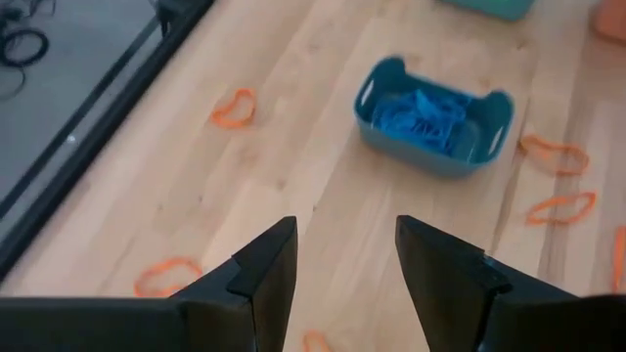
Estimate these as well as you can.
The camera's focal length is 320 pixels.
Input: Does reaching the blue basket at (432, 117) mean moving the hand left or right?
Output: To grasp the blue basket at (432, 117), the jaws have to slide right.
Input: What forward advance puts the fingertips level with the blue basket at (432, 117) in centimetres?
Output: For the fingertips to be even with the blue basket at (432, 117), the arm must advance 26.5 centimetres.
